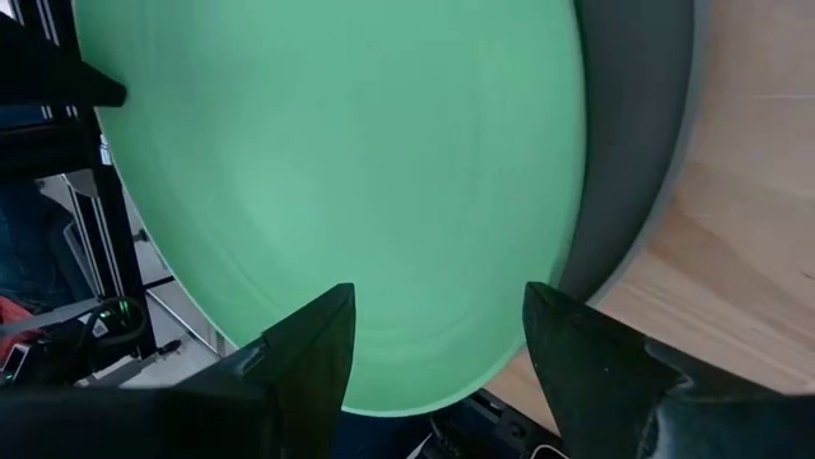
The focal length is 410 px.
**how far do my fingers have to go to hit the grey plate located at (637, 167), each way
I need it in centimeters. Roughly is fine. Format: JSON Positive means right and up and forward.**
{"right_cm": 7, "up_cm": 3, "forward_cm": 4}

